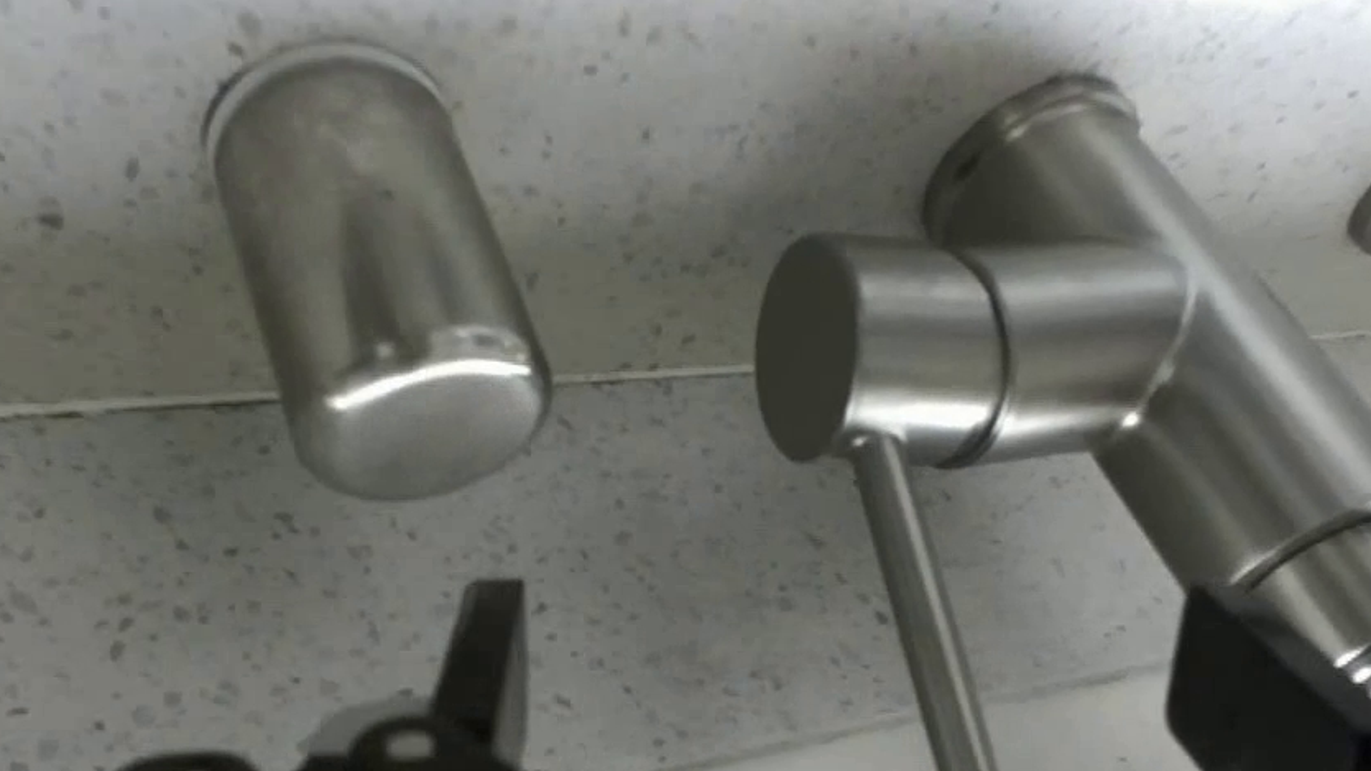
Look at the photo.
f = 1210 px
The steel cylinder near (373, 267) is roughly 39 mm across.
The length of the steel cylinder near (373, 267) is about 78 mm.
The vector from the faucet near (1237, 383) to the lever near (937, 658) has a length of 87 mm.
